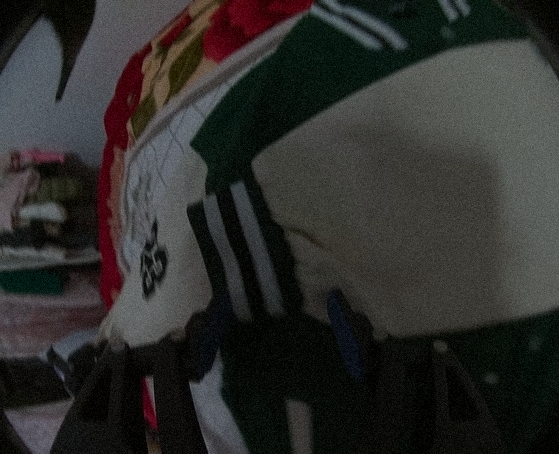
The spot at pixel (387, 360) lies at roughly 5.9 cm from the camera.
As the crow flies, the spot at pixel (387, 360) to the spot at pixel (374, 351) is 0.9 cm.
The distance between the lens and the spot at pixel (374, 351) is 6.8 cm.
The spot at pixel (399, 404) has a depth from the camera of 4.0 cm.
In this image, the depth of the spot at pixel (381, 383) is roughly 5.0 cm.
